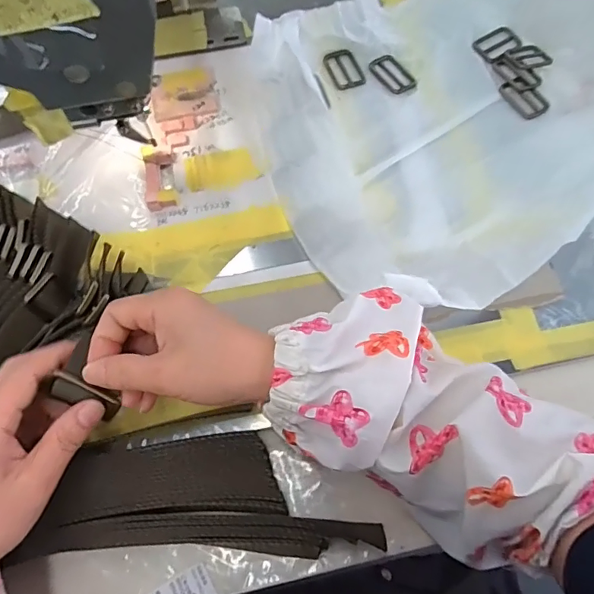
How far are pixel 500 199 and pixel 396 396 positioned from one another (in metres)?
0.219

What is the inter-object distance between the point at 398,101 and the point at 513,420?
0.299 m

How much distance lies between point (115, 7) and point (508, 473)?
0.302 m

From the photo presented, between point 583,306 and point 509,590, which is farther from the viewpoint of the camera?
point 509,590

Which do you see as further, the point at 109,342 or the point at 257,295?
the point at 257,295

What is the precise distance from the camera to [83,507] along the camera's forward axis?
28.9 cm

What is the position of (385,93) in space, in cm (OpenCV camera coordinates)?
(8.0, -18.4, 42.5)

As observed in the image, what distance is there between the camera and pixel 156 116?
1.371 ft

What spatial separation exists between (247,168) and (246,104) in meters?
0.065

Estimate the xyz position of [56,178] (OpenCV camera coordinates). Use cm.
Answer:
(-20.5, -10.1, 40.0)

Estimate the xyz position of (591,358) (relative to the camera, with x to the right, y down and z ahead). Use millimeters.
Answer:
(216, 45, 344)

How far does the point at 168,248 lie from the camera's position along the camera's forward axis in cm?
37.6

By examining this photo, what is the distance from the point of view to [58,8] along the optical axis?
22.6cm

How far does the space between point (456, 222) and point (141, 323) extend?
25.2cm

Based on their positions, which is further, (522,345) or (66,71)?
(522,345)

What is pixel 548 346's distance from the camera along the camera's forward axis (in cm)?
34.5

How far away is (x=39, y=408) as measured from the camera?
0.283 metres

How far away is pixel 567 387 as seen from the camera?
0.335 m

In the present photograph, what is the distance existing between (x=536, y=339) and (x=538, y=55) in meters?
0.278

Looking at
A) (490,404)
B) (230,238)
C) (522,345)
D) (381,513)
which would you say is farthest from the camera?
(230,238)

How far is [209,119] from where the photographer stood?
1.382ft

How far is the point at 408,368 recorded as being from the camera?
0.807ft

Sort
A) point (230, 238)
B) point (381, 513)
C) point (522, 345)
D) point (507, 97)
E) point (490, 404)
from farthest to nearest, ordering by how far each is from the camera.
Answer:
point (507, 97), point (230, 238), point (522, 345), point (381, 513), point (490, 404)
